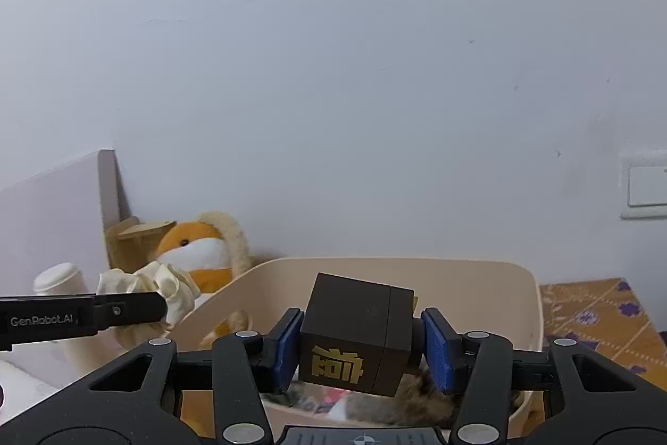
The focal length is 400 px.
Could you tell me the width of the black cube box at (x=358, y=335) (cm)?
I'd estimate 3 cm.

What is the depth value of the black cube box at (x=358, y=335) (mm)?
The depth is 121 mm.

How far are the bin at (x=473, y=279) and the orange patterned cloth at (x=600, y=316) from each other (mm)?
Roughly 201 mm in a straight line.

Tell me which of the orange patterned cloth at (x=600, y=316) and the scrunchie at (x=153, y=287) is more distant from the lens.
The orange patterned cloth lies farther out.

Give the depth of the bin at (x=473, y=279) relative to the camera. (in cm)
Looks like 36 cm.

